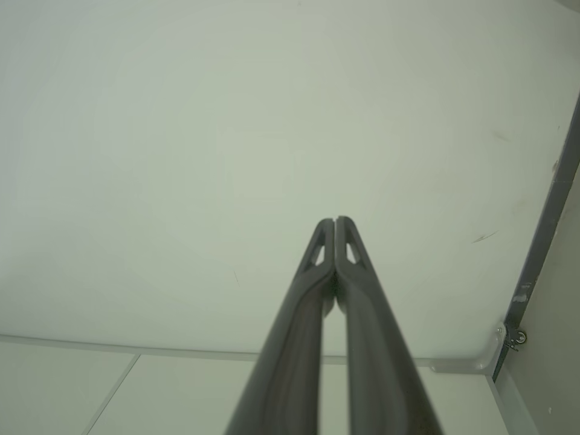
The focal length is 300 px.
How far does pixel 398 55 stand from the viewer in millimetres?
592

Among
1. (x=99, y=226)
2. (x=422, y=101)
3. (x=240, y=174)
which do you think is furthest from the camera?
(x=99, y=226)

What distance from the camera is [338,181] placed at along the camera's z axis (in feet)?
2.35

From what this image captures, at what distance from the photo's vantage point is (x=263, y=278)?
878 mm

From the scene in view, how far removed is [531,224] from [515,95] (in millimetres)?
323

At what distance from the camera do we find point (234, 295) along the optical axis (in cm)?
92.3

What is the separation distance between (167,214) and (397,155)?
0.60 m

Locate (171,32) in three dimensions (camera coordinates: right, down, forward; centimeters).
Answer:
(-22.9, -36.2, 63.5)

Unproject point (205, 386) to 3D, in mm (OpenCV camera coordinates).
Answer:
(-270, 540, 939)

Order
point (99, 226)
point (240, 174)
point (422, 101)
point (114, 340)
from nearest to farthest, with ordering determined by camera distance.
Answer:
point (422, 101)
point (240, 174)
point (99, 226)
point (114, 340)

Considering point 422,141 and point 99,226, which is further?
point 99,226

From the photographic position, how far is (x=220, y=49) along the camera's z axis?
63.3 centimetres

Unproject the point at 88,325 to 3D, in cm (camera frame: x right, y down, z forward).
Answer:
(-69.8, 37.8, 107.2)

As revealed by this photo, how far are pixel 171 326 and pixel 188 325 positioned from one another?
59 mm

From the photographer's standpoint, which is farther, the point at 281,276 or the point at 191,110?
the point at 281,276

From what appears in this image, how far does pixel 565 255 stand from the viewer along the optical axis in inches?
24.04

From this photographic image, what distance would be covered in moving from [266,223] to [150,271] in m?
0.40

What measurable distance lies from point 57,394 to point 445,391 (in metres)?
1.25

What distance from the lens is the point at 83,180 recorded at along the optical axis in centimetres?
82.3

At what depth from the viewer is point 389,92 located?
621mm

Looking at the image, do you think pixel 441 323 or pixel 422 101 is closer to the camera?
pixel 422 101

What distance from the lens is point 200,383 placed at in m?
0.95

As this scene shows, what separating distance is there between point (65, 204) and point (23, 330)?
2.108 ft
